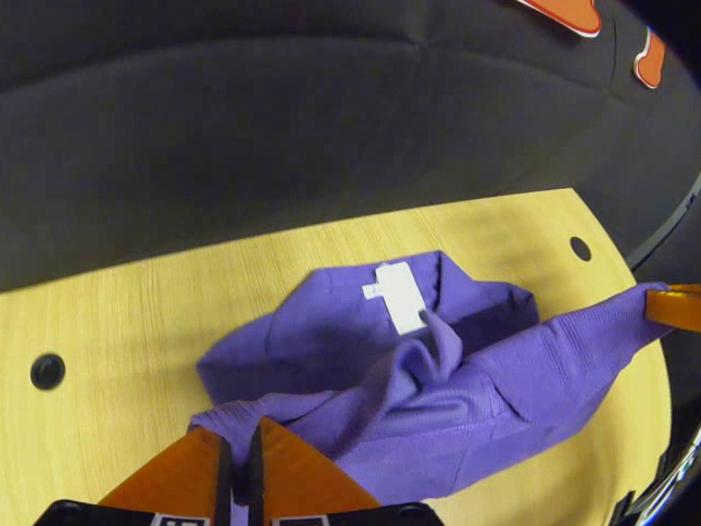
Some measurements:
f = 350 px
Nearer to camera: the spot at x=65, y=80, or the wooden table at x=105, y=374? the spot at x=65, y=80
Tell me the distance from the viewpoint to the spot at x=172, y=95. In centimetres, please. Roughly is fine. 18 cm
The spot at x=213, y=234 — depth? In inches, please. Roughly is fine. 15 in
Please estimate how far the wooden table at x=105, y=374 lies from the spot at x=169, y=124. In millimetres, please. 336 mm
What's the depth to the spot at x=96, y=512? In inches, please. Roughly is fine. 2 in
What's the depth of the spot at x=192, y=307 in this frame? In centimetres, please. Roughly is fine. 39 cm
